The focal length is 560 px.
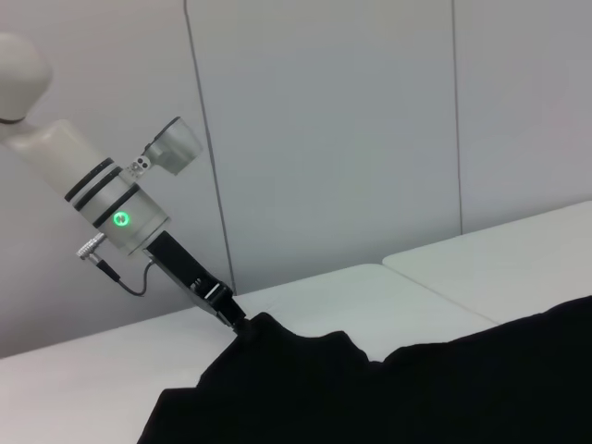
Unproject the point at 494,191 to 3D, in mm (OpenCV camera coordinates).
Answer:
(324, -55, 945)

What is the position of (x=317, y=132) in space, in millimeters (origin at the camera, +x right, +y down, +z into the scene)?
(24, -135, 829)

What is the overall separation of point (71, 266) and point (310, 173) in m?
0.36

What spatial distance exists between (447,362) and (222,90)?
0.47m

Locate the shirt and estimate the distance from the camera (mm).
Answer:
(417, 398), 482 mm

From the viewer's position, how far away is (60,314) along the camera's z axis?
2.560 ft

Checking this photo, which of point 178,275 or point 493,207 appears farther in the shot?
point 493,207

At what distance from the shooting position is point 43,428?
20.72 inches

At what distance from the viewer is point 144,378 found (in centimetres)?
59.4

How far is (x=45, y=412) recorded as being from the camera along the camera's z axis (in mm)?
554

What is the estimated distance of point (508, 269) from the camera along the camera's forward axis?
74.6 cm

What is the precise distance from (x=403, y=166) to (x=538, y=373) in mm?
448

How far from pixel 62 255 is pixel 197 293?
30.6 cm

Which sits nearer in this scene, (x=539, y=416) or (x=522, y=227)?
(x=539, y=416)

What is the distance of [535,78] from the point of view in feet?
2.98

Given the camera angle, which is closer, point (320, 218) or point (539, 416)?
point (539, 416)

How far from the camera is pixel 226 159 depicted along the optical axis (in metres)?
0.80

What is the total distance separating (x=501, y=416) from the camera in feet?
1.46
